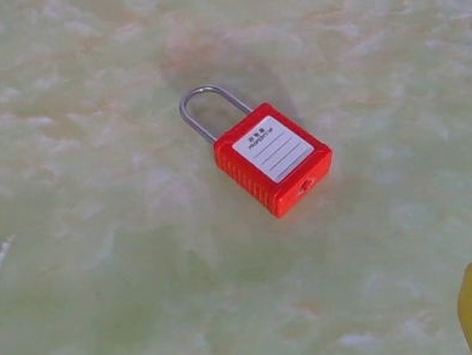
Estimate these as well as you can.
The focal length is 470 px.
Find the depth of the white label @ [271, 146]. Answer in a sentence.
Answer:
Looking through the camera, the white label @ [271, 146] is about 23.0 centimeters away.
Do you know how wide the white label @ [271, 146] is? Answer in a sentence.
Answer:
In reality, the white label @ [271, 146] is 2.9 centimeters wide.
